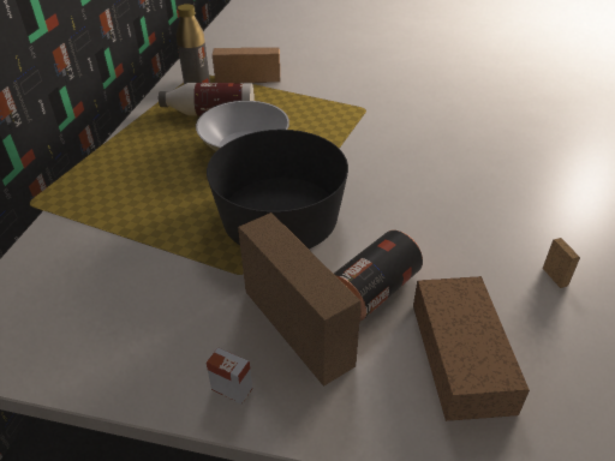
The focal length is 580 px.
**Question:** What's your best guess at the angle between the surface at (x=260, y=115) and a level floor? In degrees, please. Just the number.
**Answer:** 54

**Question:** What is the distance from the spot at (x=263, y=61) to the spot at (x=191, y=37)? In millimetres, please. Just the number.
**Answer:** 154

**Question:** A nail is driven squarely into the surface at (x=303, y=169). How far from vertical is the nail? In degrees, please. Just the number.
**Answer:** 81

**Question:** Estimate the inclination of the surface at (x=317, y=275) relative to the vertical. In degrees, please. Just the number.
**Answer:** 90

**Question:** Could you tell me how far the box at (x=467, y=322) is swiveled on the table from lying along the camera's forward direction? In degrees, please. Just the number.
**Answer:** 4

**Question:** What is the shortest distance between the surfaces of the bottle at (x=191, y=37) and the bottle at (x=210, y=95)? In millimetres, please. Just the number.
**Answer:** 42

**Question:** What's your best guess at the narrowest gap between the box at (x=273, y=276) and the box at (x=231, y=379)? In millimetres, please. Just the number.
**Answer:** 66

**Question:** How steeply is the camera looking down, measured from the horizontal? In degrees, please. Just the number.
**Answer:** 41

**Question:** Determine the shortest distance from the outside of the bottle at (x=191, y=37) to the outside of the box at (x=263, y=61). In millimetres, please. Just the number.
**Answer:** 14

